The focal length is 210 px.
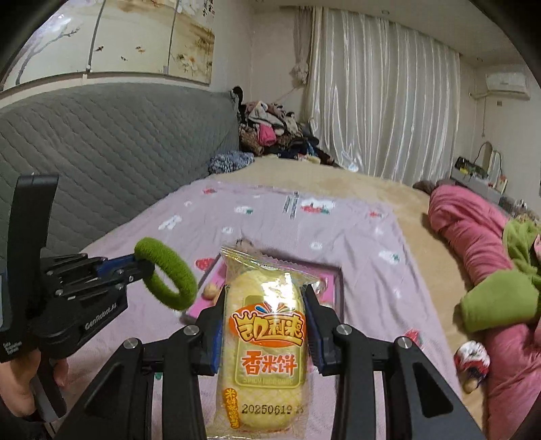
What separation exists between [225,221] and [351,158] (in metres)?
2.126

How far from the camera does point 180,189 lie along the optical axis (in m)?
0.893

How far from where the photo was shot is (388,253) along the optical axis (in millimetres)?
572

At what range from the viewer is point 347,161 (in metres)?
2.185

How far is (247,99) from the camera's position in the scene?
2.169 metres

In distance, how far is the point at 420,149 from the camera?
200.8cm

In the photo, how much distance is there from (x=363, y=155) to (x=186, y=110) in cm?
206.9

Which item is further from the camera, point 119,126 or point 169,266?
point 119,126

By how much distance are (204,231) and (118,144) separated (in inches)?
20.45

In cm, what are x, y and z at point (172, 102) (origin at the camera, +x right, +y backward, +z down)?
(-51.6, -85.2, -71.9)

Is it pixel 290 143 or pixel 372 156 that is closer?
pixel 290 143

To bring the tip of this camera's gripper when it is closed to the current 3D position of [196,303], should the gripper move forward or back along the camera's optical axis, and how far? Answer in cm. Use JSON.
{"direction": "forward", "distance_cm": 27.4}

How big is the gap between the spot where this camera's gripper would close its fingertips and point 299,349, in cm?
5.3

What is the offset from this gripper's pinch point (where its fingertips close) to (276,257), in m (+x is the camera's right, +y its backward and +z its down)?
(0.019, -0.393, 0.016)

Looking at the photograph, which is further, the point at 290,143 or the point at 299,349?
the point at 290,143

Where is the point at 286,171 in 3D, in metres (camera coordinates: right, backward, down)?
(0.115, -1.318, -0.427)

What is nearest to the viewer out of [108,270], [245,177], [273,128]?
[108,270]

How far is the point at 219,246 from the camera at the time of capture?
1.874ft

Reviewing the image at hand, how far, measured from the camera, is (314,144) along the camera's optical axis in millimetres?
2026

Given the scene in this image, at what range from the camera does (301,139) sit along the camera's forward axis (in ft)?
5.884

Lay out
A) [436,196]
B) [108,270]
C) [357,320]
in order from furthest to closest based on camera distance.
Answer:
1. [436,196]
2. [357,320]
3. [108,270]

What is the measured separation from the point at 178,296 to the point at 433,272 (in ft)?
2.292

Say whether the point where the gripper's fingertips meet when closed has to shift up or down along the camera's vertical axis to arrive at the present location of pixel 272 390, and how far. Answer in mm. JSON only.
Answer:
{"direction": "down", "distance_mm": 24}

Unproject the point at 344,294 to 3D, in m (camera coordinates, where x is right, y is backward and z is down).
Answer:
(0.173, -0.440, 0.133)

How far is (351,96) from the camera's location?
6.186 feet

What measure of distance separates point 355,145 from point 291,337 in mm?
2598

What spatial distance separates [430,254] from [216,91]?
200.5 cm
